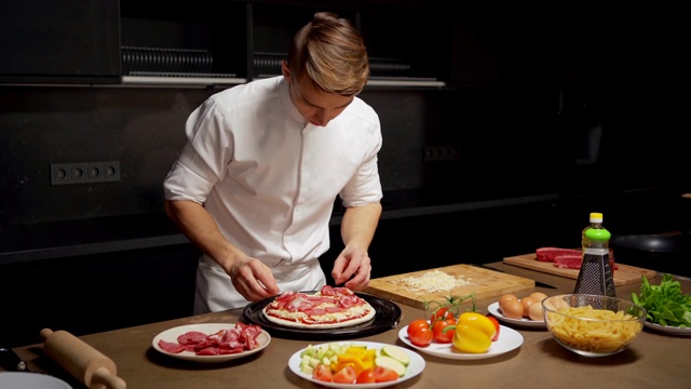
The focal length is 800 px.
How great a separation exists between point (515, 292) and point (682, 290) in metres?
0.48

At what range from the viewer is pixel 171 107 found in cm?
378

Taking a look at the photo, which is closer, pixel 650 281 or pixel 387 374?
pixel 387 374

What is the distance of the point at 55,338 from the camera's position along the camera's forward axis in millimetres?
1534

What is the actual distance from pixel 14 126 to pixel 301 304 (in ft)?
6.97

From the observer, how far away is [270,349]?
5.41 ft

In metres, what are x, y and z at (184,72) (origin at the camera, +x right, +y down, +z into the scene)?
(-0.73, -0.55, 3.61)

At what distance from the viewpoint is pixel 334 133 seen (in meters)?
2.28

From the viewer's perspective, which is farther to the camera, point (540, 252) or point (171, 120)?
point (171, 120)

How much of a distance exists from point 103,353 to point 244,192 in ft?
2.48

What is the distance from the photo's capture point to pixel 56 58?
3129 mm

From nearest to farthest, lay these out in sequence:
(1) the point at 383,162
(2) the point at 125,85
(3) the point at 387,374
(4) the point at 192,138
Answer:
(3) the point at 387,374
(4) the point at 192,138
(2) the point at 125,85
(1) the point at 383,162

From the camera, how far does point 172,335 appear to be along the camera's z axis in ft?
5.45

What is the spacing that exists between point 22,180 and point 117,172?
1.34ft

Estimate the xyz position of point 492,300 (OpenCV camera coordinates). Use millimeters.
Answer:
(382, 275, 2070)

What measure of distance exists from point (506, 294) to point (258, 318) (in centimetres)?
66

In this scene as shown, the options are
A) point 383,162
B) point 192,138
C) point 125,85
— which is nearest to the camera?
point 192,138

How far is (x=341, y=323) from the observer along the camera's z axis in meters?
1.74

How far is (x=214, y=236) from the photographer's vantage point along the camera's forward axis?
206 cm

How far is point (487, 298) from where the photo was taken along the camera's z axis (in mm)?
2090

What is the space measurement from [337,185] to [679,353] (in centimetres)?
104

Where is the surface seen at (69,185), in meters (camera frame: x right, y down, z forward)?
(-1.22, -0.04, 3.54)
